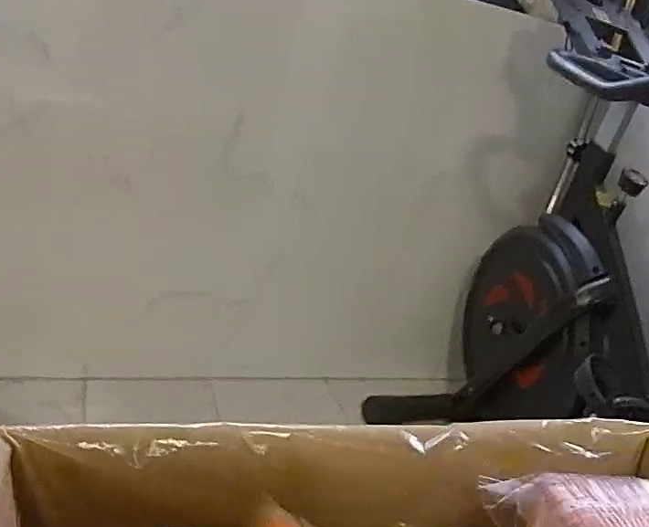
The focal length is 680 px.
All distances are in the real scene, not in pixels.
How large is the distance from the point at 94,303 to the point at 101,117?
1.386ft

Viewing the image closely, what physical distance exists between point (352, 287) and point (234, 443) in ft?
4.619

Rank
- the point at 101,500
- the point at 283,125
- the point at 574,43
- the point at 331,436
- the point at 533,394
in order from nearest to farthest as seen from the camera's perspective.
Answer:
the point at 101,500, the point at 331,436, the point at 574,43, the point at 533,394, the point at 283,125

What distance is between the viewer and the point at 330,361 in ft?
5.565

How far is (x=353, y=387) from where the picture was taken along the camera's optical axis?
1.701 m

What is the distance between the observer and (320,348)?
1.676 metres

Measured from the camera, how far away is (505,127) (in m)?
1.585

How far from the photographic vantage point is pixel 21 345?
4.798ft

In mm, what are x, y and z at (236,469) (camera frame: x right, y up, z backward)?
(-32, -74, -235)

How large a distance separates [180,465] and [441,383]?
5.258ft

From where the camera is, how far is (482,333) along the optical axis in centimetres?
151.7

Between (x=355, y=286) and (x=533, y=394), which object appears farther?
(x=355, y=286)

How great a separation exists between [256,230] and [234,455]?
51.54 inches

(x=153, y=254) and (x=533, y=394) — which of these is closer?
(x=533, y=394)

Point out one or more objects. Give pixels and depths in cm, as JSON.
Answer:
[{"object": "plastic liner", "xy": [526, 436], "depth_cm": 26.5}, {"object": "cardboard box", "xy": [197, 485], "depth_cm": 23.1}]

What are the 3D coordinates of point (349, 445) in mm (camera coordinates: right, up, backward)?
(9, -68, -248)

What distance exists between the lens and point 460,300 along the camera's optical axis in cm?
170.1

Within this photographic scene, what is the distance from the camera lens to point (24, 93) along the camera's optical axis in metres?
1.293
